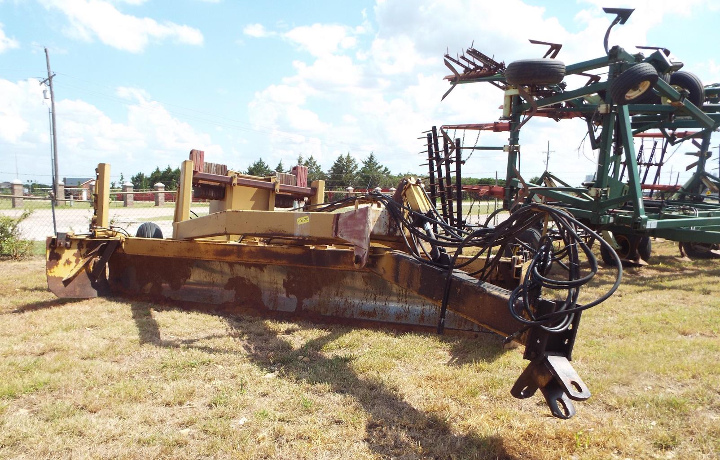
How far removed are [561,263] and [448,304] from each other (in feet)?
2.28

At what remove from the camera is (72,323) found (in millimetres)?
4504

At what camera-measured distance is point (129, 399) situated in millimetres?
3088

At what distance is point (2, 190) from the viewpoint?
24.4 m

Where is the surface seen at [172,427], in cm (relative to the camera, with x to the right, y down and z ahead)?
(-106, 111, 279)

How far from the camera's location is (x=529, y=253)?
4.66 meters

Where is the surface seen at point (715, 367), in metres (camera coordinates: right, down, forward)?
(2.67, 1.03, 3.70)

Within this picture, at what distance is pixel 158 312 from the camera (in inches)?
196

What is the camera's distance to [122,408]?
2953 mm

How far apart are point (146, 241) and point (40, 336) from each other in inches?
57.6

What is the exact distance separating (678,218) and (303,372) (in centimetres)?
707

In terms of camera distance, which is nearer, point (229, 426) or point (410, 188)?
point (229, 426)

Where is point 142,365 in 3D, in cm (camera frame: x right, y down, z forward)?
(-160, 99, 361)

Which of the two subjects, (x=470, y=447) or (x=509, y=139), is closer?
(x=470, y=447)

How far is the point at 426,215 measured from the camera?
12.4 ft

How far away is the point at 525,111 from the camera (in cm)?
844

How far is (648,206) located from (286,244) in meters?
7.28

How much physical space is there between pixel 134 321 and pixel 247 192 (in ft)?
6.91

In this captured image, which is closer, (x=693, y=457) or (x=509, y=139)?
(x=693, y=457)

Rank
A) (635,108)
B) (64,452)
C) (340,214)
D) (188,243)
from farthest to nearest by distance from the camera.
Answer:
(635,108)
(188,243)
(340,214)
(64,452)

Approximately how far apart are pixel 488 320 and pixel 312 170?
1186 inches

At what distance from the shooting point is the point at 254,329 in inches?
180

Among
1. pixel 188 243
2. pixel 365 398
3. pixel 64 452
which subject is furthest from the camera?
pixel 188 243
